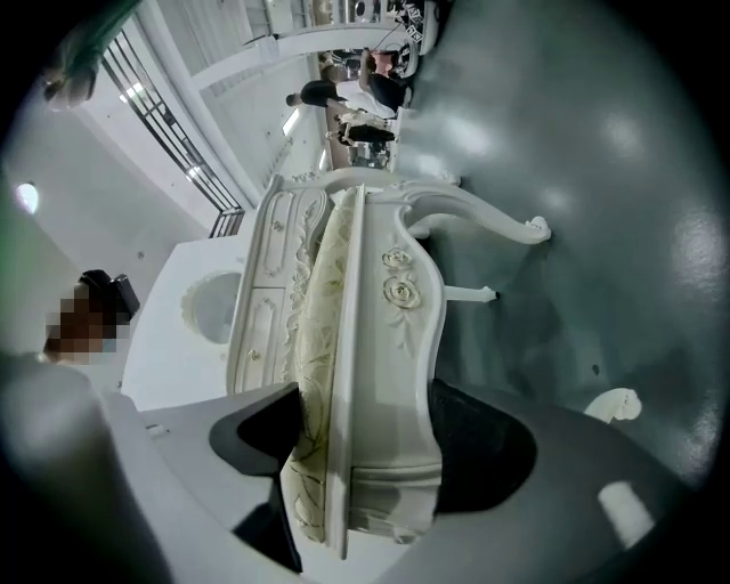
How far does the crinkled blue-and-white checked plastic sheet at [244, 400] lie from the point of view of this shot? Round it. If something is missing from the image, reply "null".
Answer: null
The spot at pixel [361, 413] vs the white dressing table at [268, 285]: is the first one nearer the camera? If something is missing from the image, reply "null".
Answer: yes
